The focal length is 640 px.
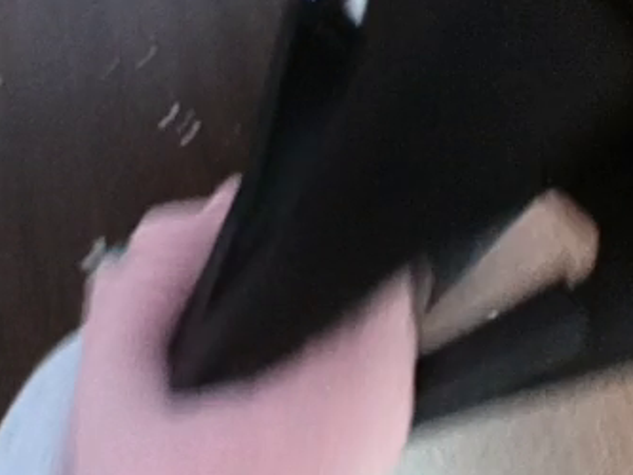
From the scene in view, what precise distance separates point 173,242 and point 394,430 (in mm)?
47

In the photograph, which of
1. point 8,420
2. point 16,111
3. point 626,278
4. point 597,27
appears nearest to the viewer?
point 597,27

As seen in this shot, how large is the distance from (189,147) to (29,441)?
70 mm

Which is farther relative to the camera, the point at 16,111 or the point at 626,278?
the point at 16,111

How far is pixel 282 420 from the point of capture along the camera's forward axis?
0.076 meters

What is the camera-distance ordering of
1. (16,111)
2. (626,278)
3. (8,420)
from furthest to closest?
(16,111) → (8,420) → (626,278)

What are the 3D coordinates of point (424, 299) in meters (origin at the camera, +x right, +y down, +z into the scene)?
(0.016, 0.009, 0.092)

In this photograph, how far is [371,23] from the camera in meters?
0.056

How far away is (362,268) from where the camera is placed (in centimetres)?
6.8

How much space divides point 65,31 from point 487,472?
0.141 meters

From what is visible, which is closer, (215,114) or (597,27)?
(597,27)

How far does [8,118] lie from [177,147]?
37mm

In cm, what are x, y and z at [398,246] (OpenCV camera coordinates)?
(0.8, 0.1, 6.5)

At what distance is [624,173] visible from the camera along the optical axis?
79 mm

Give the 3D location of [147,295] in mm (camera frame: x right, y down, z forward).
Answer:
(-26, 9, 95)

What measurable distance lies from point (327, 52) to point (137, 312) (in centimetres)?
4.8

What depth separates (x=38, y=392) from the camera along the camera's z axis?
10.7cm

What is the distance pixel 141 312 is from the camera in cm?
9.3

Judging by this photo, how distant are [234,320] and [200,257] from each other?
2.3cm

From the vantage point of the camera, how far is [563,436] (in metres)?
0.149

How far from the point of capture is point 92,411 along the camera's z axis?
84mm

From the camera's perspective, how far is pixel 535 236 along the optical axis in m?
0.163

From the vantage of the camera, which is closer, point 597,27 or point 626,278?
point 597,27
